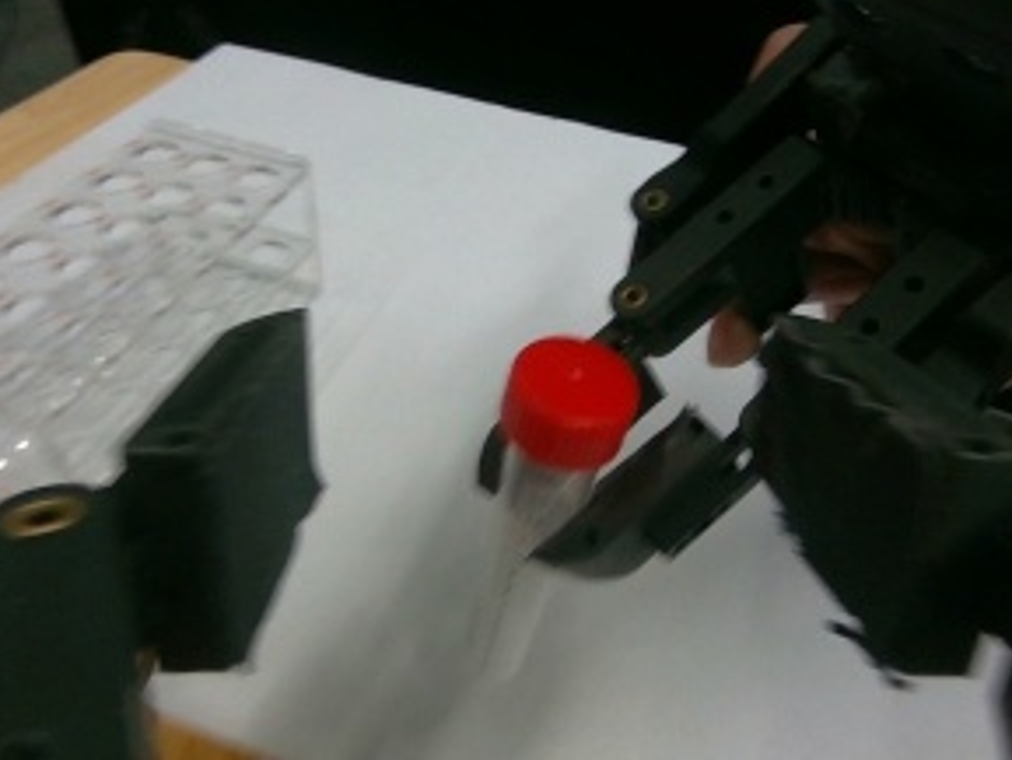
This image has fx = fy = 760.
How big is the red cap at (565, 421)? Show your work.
Physical size ≈ 2.2 cm
Endpoints: (554, 467), (586, 341)
Apparent size = √((586 − 554)² + (467 − 341)²) = 130 px
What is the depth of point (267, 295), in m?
0.332
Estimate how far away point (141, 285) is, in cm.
25.9
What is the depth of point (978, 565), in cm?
6.7
